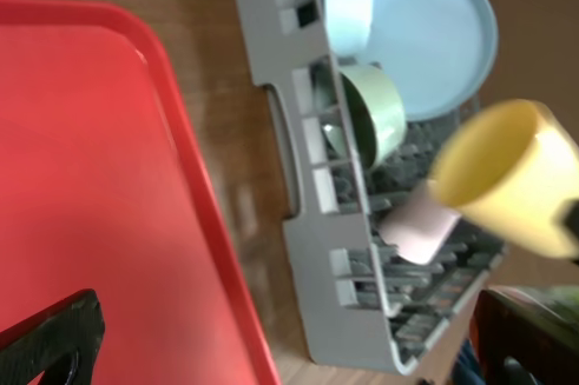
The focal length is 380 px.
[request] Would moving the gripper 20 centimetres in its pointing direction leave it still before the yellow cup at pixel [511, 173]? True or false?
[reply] false
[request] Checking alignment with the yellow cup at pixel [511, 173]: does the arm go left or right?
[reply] Going by the photo, right.
